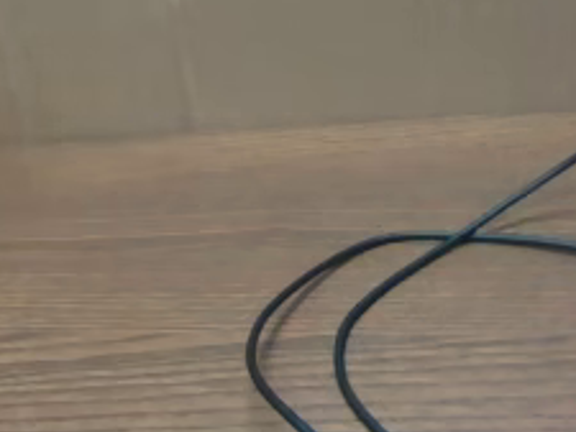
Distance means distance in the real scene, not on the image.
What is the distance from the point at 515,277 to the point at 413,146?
0.169 meters

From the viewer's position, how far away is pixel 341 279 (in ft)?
1.498

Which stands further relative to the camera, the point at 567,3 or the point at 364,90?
the point at 364,90

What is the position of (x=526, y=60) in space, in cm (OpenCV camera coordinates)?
(16.6, -11.1, 60.0)

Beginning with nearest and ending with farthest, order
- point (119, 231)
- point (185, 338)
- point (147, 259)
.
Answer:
point (185, 338) < point (147, 259) < point (119, 231)

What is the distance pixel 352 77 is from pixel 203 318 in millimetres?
257

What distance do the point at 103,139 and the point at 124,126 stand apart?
0.066 feet

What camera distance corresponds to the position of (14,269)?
49.9 cm

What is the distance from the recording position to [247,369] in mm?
400

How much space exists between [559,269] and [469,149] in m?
0.151

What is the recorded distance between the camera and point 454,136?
0.595 m

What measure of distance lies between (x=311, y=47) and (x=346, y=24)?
31mm

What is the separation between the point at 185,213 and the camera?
53.9 centimetres

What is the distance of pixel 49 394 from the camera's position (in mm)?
395

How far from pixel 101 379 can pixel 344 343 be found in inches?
4.66

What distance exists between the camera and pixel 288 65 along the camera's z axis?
0.622 meters

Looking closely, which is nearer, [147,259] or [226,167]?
[147,259]

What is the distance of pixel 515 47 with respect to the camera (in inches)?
23.49

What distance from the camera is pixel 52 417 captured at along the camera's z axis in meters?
0.381

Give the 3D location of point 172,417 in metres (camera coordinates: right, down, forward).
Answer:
(-0.052, 0.090, 0.374)

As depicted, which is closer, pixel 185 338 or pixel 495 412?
pixel 495 412

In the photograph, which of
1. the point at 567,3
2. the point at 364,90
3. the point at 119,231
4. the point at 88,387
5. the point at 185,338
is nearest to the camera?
the point at 88,387

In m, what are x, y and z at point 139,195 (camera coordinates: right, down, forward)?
(-0.103, -0.014, 0.569)
